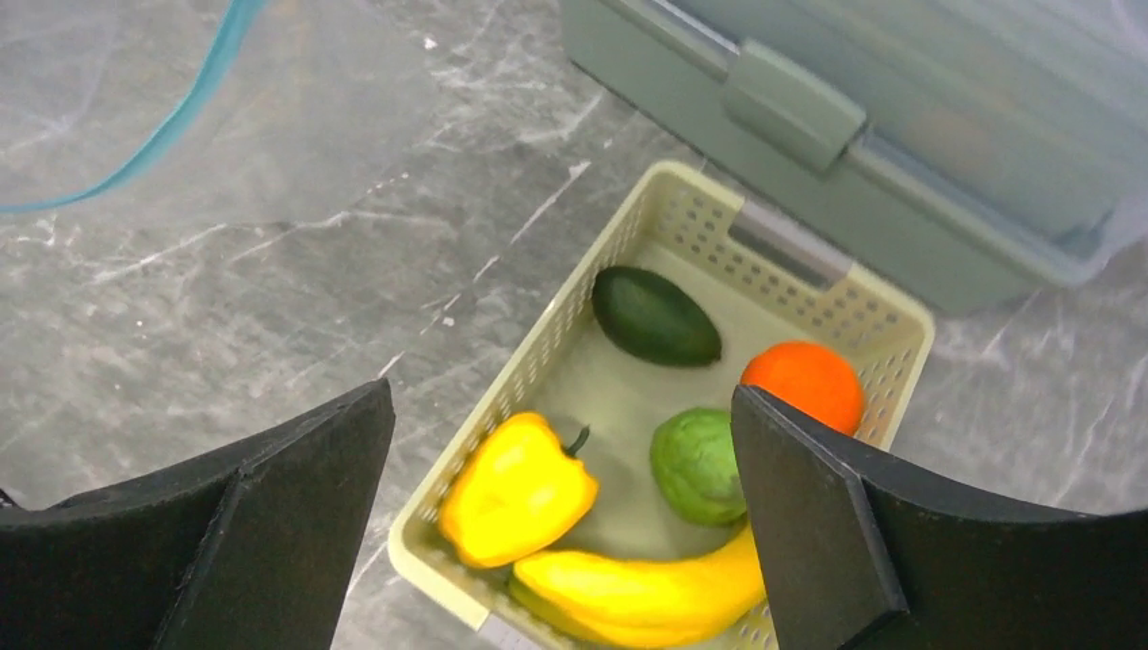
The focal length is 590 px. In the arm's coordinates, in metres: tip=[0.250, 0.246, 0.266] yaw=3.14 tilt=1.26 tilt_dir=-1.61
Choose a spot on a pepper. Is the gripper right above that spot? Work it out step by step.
Pepper: pixel (524, 490)
Spot straight below the gripper: (543, 483)
Offset right in the image ~ -0.010 m
Offset up in the image ~ -0.003 m
Image right, in the arm's axes = (cos(yaw), sin(yaw)) = (cos(3.14), sin(3.14)) = (-1.000, 0.002)
Image up, in the arm's axes = (-sin(yaw), cos(yaw)) = (-0.002, -1.000)
Move = offset right * image right + offset up * image up = -0.010 * (-1.000, 0.002) + (-0.003) * (-0.002, -1.000) = (0.010, 0.003) m
New position = tip + move = (0.250, 0.246) + (0.010, 0.003) = (0.260, 0.249) m
Length of the move = sqrt(0.010**2 + 0.003**2) = 0.010 m
Lined up (within 0.02 m)? 0.010 < 0.02, so yes
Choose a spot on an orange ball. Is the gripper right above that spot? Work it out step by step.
Orange ball: pixel (799, 369)
Spot straight below the gripper: (543, 483)
Offset right in the image ~ 0.158 m
Offset up in the image ~ 0.071 m
Image right, in the arm's axes = (cos(yaw), sin(yaw)) = (cos(3.14), sin(3.14)) = (-1.000, 0.002)
Image up, in the arm's axes = (-sin(yaw), cos(yaw)) = (-0.002, -1.000)
Move = offset right * image right + offset up * image up = 0.158 * (-1.000, 0.002) + 0.071 * (-0.002, -1.000) = (-0.158, -0.071) m
New position = tip + move = (0.250, 0.246) + (-0.158, -0.071) = (0.092, 0.175) m
Length of the move = sqrt((-0.158)**2 + (-0.071)**2) = 0.173 m
Lined up (within 0.02 m)? 0.173 >= 0.02, so no
